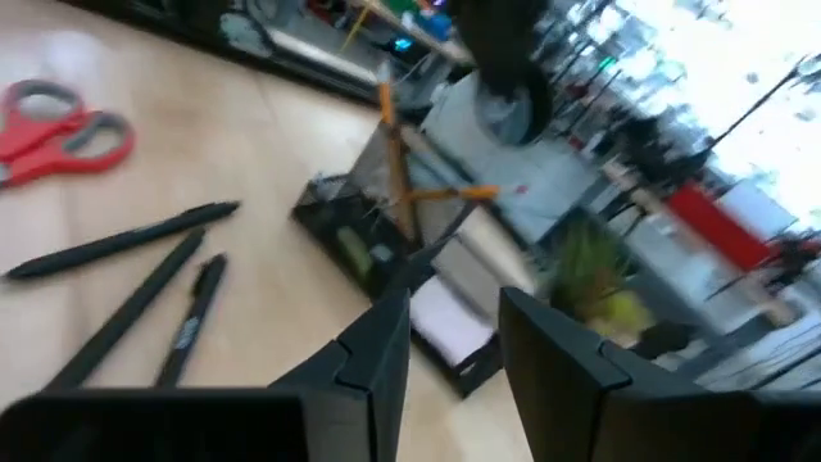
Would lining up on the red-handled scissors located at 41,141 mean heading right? no
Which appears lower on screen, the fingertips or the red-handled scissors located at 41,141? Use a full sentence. In the image, the fingertips appear lower than the red-handled scissors located at 41,141.
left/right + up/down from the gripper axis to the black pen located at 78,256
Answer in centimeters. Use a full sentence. The alignment correction needed for the black pen located at 78,256 in the tool frame is 18.4 centimeters left and 3.0 centimeters down.
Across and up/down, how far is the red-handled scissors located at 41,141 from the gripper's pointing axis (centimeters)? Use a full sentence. To center the red-handled scissors located at 41,141 on the tool axis, the gripper moves 23.3 centimeters left and 2.1 centimeters up.
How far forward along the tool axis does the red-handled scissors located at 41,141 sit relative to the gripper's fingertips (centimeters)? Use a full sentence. The fingertips would draw level with the red-handled scissors located at 41,141 after a forward move of 15.2 centimeters.
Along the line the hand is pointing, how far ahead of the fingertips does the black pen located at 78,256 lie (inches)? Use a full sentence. The axial distance from the jaws to the black pen located at 78,256 is 3.9 inches.
